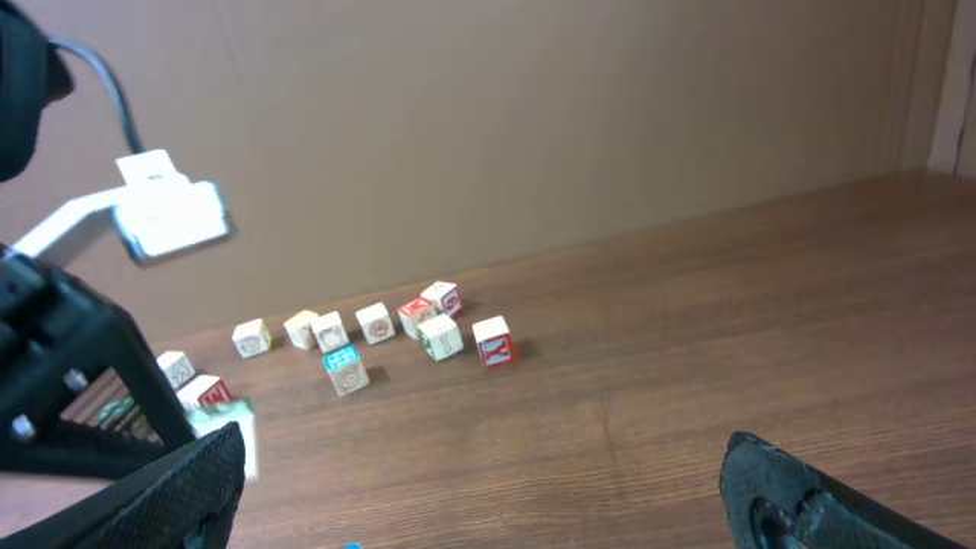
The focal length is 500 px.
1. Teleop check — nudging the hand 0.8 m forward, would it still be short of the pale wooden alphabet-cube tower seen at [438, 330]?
nope
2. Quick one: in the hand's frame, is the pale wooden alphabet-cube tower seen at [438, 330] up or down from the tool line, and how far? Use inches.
down 6.7 in
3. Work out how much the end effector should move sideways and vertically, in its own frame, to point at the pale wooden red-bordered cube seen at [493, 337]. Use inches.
right 0.3 in / down 6.3 in
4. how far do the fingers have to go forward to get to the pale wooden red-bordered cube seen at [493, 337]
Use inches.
11.7 in
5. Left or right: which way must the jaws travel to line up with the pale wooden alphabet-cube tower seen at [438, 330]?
left
